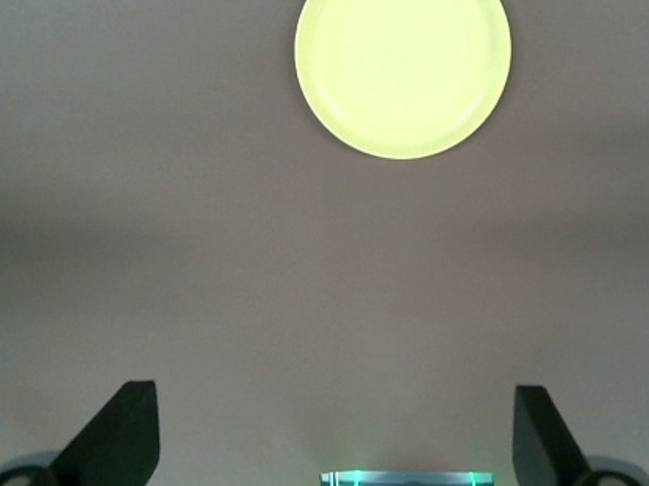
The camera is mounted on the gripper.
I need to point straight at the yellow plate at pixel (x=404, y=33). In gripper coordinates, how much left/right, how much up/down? To center the yellow plate at pixel (x=404, y=33) on the tool axis, the gripper moves 1.3 inches right and 5.7 inches up.
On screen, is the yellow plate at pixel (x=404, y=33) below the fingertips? No.
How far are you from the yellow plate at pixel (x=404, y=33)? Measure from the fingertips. About 16.0 inches from the yellow plate at pixel (x=404, y=33).
